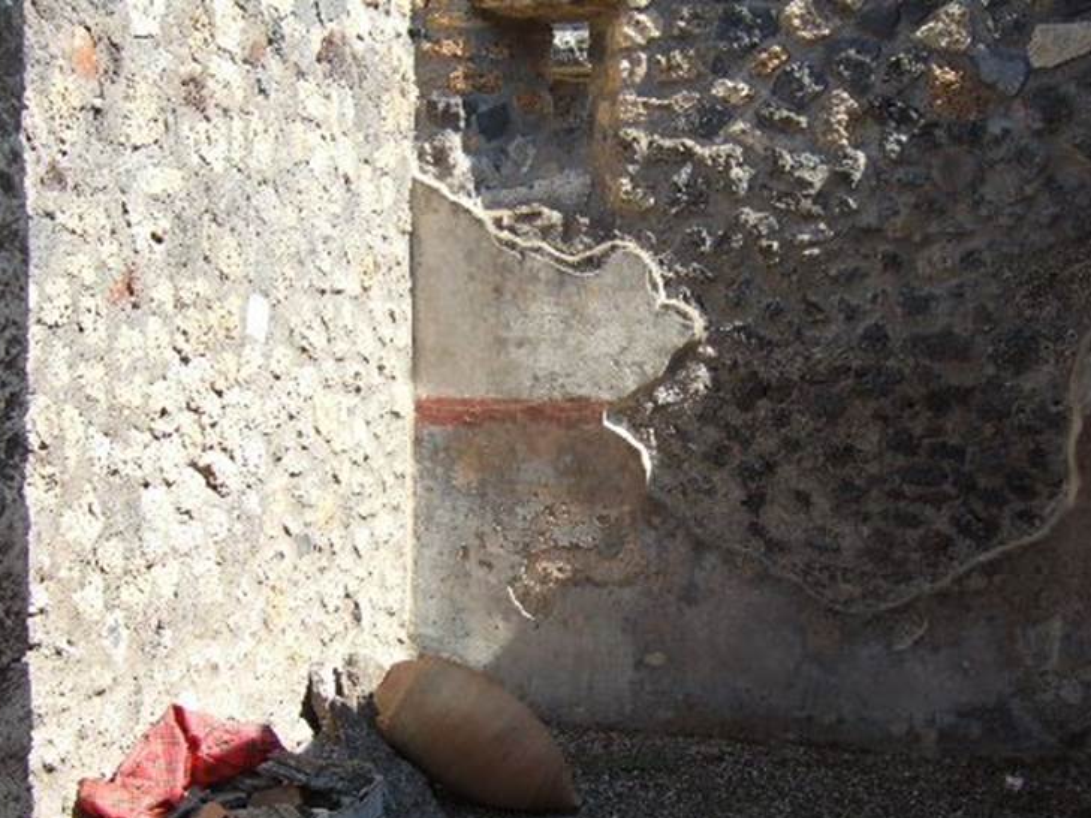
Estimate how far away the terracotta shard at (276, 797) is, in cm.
368.0
